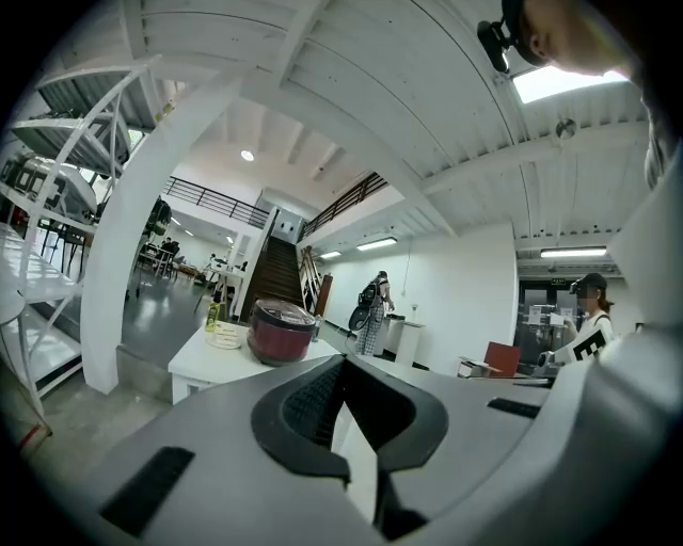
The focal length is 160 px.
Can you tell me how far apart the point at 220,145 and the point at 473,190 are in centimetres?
878.2

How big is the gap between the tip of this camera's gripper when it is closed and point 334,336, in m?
3.816

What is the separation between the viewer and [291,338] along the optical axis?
53.8 cm

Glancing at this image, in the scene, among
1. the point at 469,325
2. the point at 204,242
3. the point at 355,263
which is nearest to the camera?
the point at 469,325

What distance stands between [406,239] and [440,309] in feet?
5.792

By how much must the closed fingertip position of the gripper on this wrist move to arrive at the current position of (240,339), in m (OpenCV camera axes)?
(-0.499, 0.264, 0.580)

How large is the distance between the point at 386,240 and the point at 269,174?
650.8 cm

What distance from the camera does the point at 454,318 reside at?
7.202 feet

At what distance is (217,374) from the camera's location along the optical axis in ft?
1.231

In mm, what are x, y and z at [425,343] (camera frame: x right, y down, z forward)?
(1439, 1172, 2449)

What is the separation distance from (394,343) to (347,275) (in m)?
2.656

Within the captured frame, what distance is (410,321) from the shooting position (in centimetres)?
282.7

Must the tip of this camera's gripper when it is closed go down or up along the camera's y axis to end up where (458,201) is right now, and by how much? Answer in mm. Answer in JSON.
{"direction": "up", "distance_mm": 1146}

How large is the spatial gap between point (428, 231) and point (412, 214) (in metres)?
0.638

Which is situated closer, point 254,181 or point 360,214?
point 360,214

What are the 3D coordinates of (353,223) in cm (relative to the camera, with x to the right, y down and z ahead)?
(26.0, -103.5, 312.0)

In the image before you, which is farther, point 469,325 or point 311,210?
point 311,210

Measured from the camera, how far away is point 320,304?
10.598 feet

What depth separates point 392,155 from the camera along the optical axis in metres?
1.541

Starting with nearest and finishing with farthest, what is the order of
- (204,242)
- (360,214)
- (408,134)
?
1. (408,134)
2. (360,214)
3. (204,242)

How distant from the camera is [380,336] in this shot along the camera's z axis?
2.762 meters

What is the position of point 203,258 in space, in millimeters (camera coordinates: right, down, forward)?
(-5958, -726, 5762)

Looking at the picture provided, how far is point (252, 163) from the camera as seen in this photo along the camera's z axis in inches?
228.57

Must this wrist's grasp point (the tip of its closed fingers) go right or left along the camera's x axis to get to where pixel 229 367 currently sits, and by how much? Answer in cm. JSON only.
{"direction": "left", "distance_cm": 38.1}

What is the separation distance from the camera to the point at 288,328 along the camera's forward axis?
52.8cm

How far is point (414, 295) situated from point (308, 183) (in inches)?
278.59
